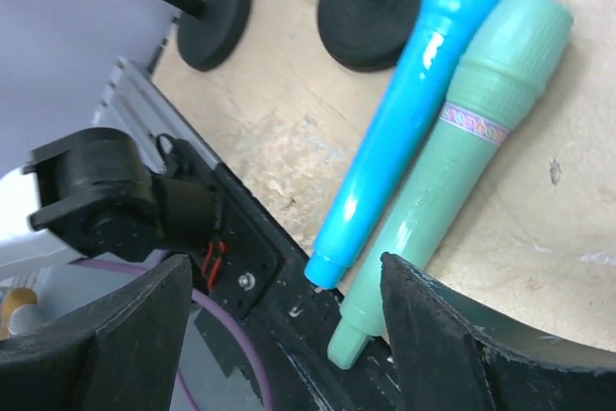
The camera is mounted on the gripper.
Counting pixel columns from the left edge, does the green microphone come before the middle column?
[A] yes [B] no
[B]
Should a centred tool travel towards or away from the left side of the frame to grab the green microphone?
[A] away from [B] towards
[A]
